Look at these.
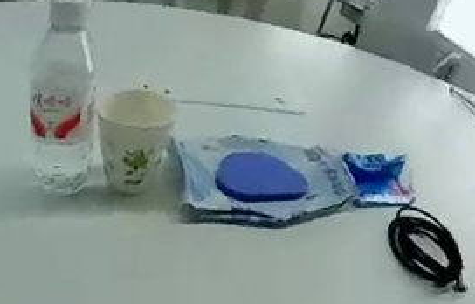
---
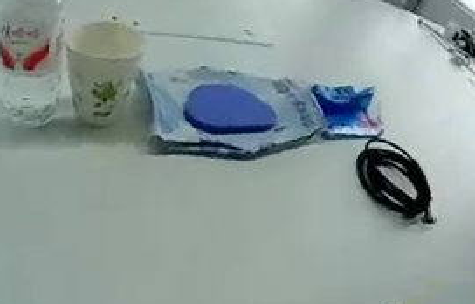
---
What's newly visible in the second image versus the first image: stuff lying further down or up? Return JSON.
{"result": "down"}
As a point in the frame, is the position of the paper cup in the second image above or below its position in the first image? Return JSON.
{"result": "above"}
